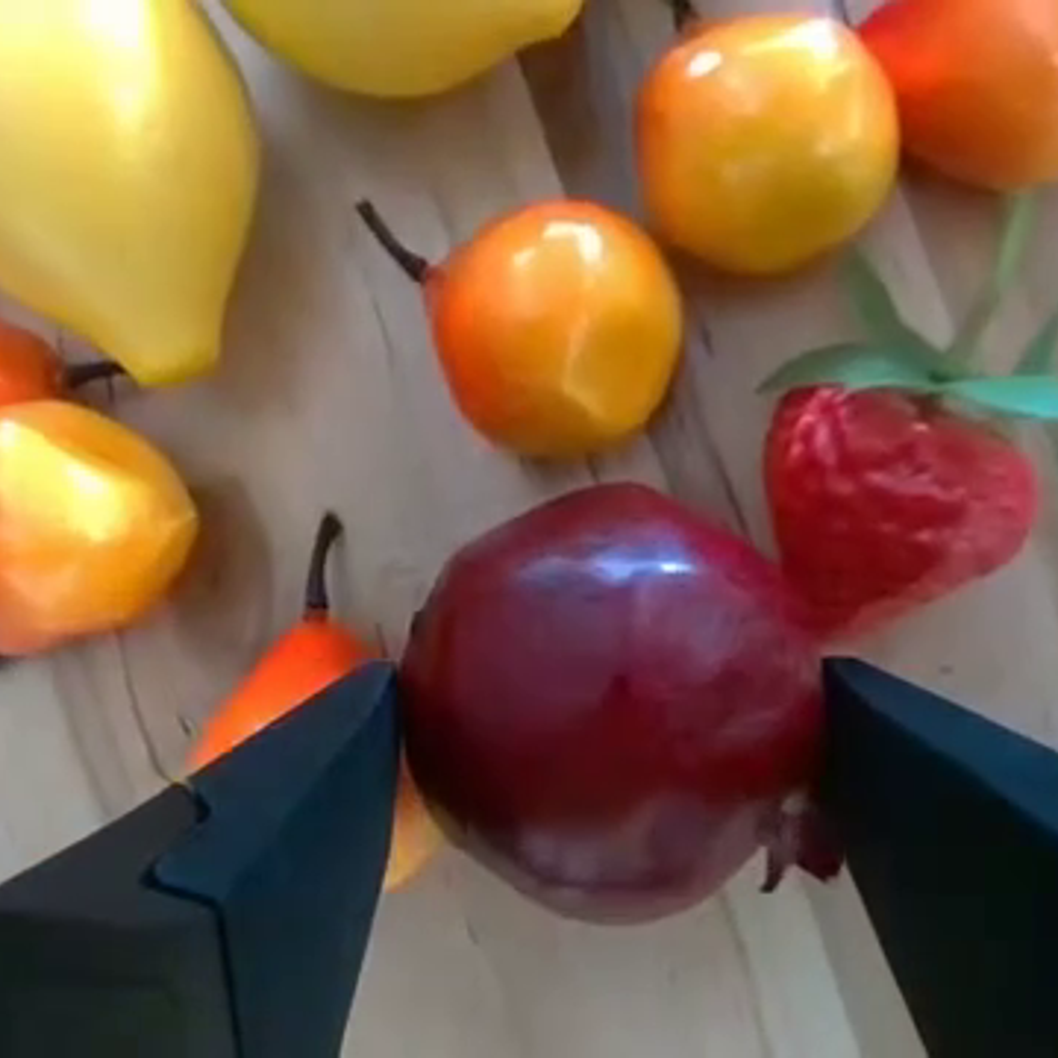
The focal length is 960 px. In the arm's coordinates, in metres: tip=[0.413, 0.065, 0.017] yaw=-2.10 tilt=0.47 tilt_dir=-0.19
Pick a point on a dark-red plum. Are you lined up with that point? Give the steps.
Dark-red plum: at (609, 745)
Spot straight below the gripper: (627, 692)
Offset right in the image ≈ 0.000 m
Offset up in the image ≈ -0.002 m
Image right, in the arm's axes = (cos(yaw), sin(yaw)) = (cos(-2.10), sin(-2.10)) = (-0.505, -0.863)
Image up, in the arm's axes = (-sin(yaw), cos(yaw)) = (0.863, -0.505)
Move = offset right · image right + offset up · image up = 0.000 · (-0.505, -0.863) + (-0.002) · (0.863, -0.505) = (-0.002, 0.001) m
Target = tip + move = (0.413, 0.065) + (-0.002, 0.001) = (0.411, 0.066) m
Length of the move = √((-0.002)² + 0.001²) = 0.002 m
Lined up (within 0.02 m)? 0.002 < 0.02, so yes
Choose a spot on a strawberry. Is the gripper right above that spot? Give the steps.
Strawberry: at (889, 492)
Spot straight below the gripper: (627, 692)
Offset right in the image ≈ 0.029 m
Offset up in the image ≈ 0.022 m
Image right, in the arm's axes = (cos(yaw), sin(yaw)) = (cos(-2.10), sin(-2.10)) = (-0.505, -0.863)
Image up, in the arm's axes = (-sin(yaw), cos(yaw)) = (0.863, -0.505)
Move = offset right · image right + offset up · image up = 0.029 · (-0.505, -0.863) + 0.022 · (0.863, -0.505) = (0.004, -0.036) m
Target = tip + move = (0.413, 0.065) + (0.004, -0.036) = (0.417, 0.029) m
Length of the move = √(0.004² + (-0.036)²) = 0.036 m
Lined up (within 0.02 m)? 0.036 ≥ 0.02, so no
